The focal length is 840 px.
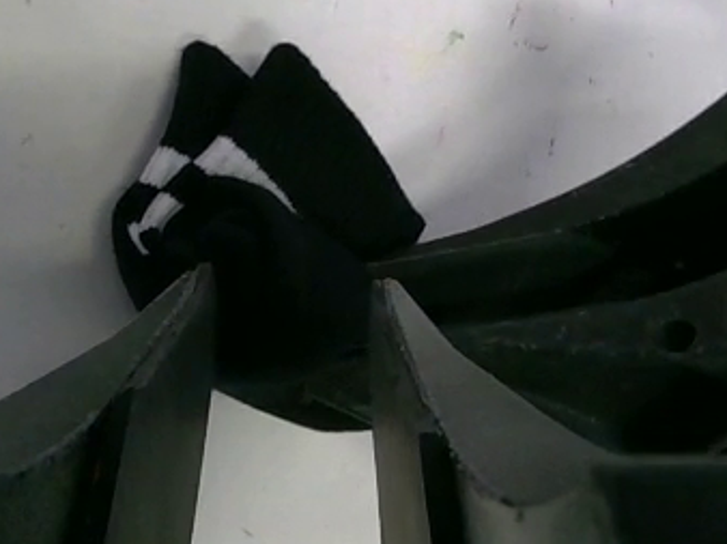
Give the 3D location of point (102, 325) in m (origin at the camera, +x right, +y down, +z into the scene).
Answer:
(-0.059, 0.012, 0.190)

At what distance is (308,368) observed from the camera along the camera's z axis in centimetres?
18.7

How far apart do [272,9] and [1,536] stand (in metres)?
0.170

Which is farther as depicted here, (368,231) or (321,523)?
(321,523)

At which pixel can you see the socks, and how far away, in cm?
(287, 136), 20.1 cm

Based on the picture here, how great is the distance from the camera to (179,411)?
0.378 ft

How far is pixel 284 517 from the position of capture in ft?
0.807

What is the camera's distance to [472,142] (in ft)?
0.890

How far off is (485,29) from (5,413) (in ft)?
0.704

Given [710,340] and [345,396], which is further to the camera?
[345,396]

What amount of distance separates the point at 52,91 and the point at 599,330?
12.4cm

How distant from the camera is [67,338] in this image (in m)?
0.184

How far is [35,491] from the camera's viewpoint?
0.062 meters

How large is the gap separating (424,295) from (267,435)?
64 mm

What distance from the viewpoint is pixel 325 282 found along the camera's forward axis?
0.188m

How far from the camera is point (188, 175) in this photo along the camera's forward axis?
0.187 meters

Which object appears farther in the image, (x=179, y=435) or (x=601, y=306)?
(x=601, y=306)

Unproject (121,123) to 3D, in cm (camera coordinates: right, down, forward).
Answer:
(-5.3, -3.3, 18.2)
